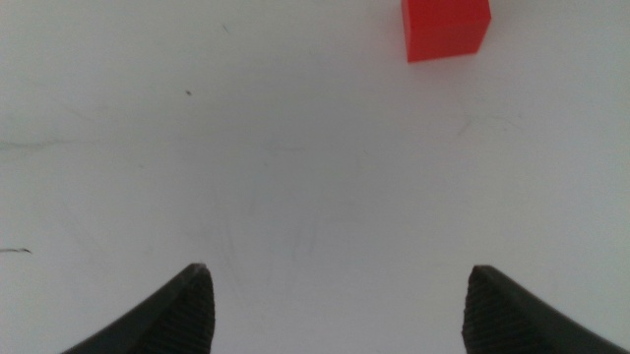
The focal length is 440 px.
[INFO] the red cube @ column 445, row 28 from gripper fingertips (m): 0.220
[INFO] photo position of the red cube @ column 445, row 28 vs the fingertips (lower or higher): higher
